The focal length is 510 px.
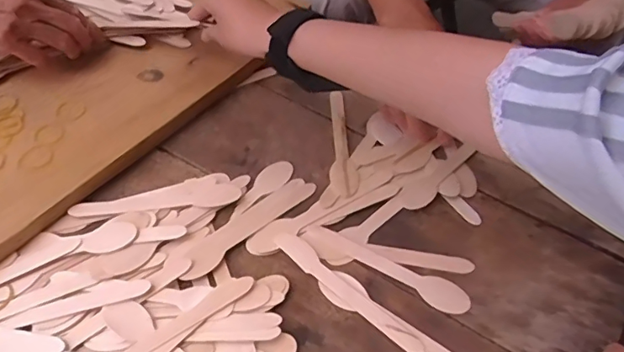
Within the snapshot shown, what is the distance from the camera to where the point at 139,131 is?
52.2cm

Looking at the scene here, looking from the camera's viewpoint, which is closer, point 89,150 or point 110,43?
point 89,150

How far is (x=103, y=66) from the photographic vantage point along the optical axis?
0.572 meters

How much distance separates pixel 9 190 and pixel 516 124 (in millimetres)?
429

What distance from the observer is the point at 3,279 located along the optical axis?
0.430 metres

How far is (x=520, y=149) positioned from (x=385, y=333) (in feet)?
0.639

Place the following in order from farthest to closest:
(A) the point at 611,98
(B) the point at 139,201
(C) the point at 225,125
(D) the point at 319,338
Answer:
(C) the point at 225,125, (B) the point at 139,201, (D) the point at 319,338, (A) the point at 611,98

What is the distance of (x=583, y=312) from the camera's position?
1.430ft

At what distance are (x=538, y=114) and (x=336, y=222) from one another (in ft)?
0.775

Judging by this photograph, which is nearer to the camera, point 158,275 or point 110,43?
point 158,275

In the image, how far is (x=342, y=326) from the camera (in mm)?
426

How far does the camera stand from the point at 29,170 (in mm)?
475

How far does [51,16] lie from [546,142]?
48.1cm

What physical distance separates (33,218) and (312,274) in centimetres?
25.2

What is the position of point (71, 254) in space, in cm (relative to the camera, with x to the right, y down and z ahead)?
(-21.1, 6.9, 44.2)

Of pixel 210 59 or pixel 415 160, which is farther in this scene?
pixel 210 59

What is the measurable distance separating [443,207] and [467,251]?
0.050 meters

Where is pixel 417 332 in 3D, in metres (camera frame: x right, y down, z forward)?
(0.088, 0.130, 0.420)

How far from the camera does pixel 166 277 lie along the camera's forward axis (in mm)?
431

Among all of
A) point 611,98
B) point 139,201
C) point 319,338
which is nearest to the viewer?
point 611,98

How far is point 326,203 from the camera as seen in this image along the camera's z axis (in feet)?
1.604

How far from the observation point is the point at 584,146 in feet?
0.830

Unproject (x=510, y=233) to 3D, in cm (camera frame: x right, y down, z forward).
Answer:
(19.2, 5.6, 48.9)
